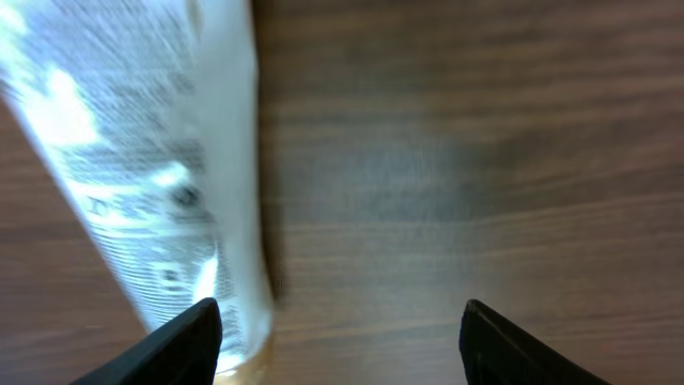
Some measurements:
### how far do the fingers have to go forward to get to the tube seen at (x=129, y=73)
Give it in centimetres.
1.7

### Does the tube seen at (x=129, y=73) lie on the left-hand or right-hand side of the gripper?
left

